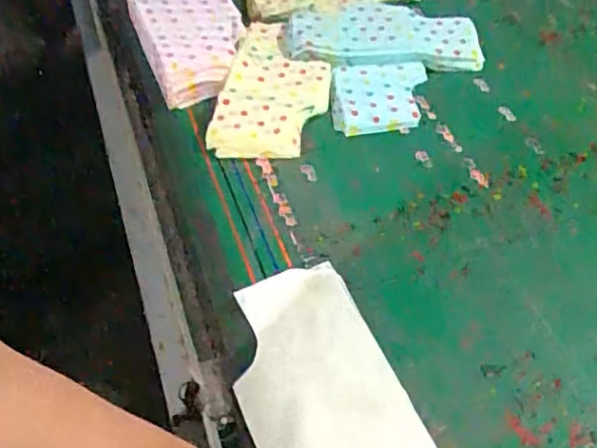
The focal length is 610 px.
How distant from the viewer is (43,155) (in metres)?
0.871

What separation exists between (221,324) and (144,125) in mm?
333

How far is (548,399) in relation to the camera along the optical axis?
562 mm

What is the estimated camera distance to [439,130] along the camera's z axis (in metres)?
0.860

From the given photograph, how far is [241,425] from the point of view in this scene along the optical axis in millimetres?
609

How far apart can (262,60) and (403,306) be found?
1.502 ft

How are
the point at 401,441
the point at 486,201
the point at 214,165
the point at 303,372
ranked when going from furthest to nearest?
the point at 214,165, the point at 486,201, the point at 303,372, the point at 401,441

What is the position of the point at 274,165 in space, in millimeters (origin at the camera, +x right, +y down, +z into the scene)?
(-28, -76, 825)

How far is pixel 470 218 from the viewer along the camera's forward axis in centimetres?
73.3

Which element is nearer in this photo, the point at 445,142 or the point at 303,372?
the point at 303,372

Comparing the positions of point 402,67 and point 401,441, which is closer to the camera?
point 401,441

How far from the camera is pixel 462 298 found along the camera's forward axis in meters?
0.668

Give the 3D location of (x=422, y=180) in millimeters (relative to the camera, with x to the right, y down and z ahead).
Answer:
(165, -57, 792)

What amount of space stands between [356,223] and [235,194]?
0.530ft

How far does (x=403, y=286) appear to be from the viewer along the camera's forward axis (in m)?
0.692

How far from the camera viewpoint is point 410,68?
3.058 ft

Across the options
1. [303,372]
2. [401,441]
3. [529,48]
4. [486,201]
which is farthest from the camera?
[529,48]

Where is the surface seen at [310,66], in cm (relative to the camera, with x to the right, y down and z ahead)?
(2.2, -23.3, 93.8)

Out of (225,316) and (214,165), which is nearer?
(225,316)

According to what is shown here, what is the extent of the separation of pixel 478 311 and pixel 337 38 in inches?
20.77

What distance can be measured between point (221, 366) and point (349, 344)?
5.41 inches

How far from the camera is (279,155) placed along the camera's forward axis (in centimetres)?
83.8

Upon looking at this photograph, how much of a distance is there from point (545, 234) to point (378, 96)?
31.8 cm
